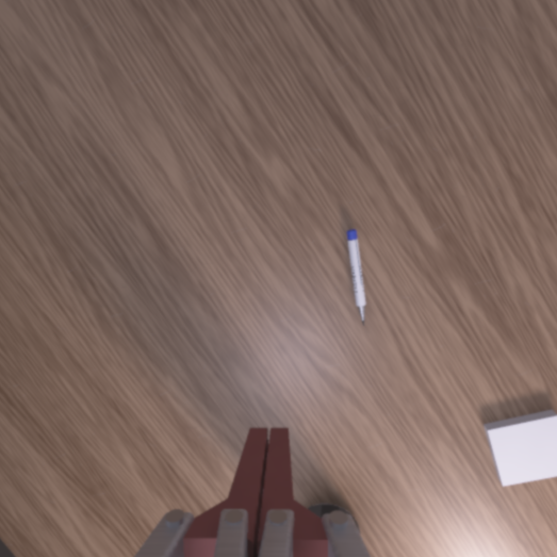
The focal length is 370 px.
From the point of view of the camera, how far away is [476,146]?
11.46 inches

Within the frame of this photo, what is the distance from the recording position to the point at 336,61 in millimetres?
292

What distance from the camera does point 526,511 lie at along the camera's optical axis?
1.157 feet

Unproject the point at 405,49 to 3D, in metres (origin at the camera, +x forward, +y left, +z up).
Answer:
(0.283, -0.097, 0.176)

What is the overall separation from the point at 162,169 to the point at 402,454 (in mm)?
346

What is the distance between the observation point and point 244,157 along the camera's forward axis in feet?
1.041

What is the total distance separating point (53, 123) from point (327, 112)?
0.242 metres

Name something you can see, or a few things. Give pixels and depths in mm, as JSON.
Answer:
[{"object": "pen", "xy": [357, 272], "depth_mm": 317}, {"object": "tile", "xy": [527, 447], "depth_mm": 329}]

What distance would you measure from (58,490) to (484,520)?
1.480ft

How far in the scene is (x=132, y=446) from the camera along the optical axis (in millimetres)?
398

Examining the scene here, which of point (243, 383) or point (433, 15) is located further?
point (243, 383)

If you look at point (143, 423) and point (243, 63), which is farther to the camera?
point (143, 423)

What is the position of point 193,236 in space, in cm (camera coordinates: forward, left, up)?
(33.9, 7.7, 3.8)

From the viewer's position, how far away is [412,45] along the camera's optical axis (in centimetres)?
28.2

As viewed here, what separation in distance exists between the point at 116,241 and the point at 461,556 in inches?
18.04

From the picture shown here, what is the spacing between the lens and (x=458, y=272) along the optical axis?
31.4 centimetres

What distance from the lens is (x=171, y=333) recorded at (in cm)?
36.3

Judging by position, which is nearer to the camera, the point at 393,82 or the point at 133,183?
the point at 393,82
